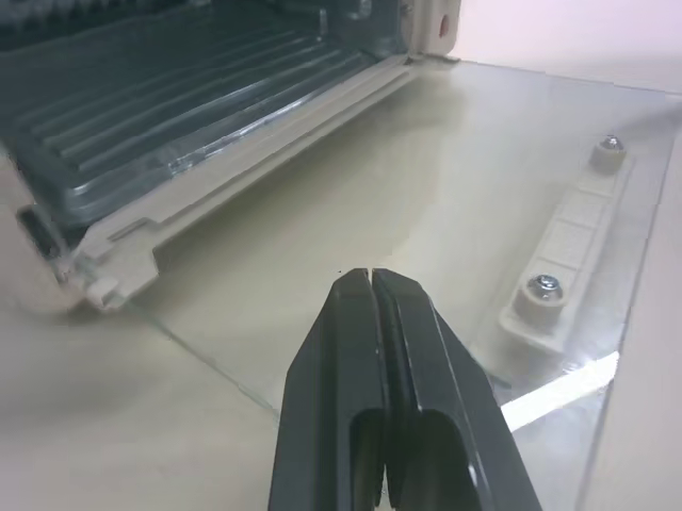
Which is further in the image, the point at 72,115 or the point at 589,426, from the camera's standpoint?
the point at 72,115

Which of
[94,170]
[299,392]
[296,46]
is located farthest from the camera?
[296,46]

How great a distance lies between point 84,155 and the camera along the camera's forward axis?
178 millimetres

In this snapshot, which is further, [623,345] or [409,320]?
[623,345]

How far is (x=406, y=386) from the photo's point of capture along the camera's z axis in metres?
0.061

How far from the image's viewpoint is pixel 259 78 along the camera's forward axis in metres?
0.240

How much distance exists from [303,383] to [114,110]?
0.648ft

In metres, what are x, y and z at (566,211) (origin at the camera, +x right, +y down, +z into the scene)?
(0.105, -0.021, 0.194)

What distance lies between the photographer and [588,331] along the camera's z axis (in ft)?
0.473

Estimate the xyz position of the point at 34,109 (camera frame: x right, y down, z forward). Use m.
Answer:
(-0.149, -0.072, 0.202)

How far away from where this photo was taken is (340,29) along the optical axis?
0.932 ft

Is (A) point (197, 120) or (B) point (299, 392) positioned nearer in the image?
(B) point (299, 392)

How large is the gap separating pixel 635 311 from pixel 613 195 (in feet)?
0.245

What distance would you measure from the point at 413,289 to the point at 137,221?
113mm

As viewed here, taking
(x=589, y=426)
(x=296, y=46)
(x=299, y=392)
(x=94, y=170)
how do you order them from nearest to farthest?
1. (x=299, y=392)
2. (x=589, y=426)
3. (x=94, y=170)
4. (x=296, y=46)

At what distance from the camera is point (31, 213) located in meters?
0.139

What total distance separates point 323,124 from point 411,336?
15.7cm

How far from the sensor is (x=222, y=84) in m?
0.230

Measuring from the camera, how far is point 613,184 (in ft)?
0.680

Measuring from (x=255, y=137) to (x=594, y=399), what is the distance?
0.535ft

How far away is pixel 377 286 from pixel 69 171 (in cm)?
15.2

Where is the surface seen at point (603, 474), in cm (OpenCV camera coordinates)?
(7.2, 6.0, 11.4)

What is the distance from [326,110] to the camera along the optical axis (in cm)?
21.1
